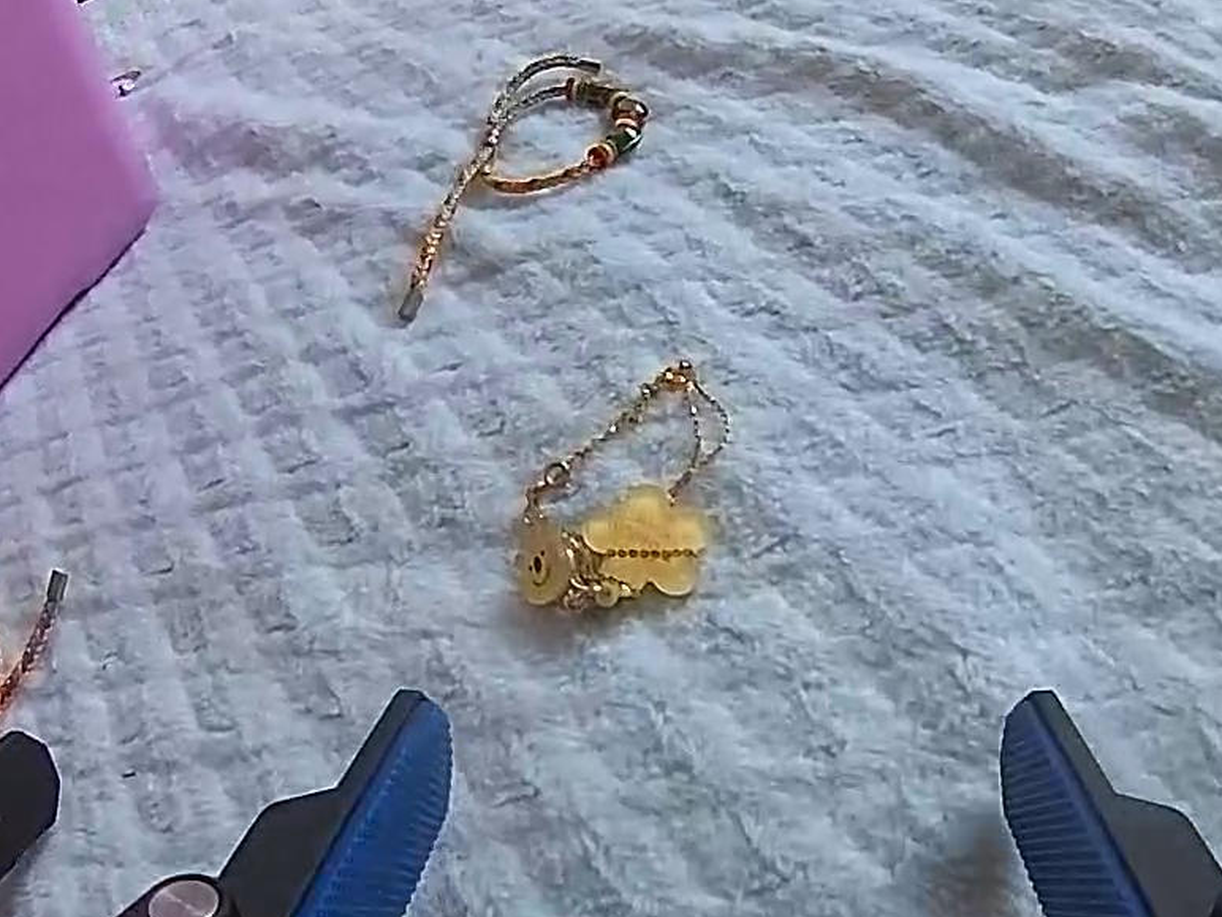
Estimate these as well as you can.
the yellow charm near (654, 537) width across: 2 centimetres
depth at the yellow charm near (654, 537): 16 centimetres
the white quilted bedspread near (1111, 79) depth estimate: 22 centimetres
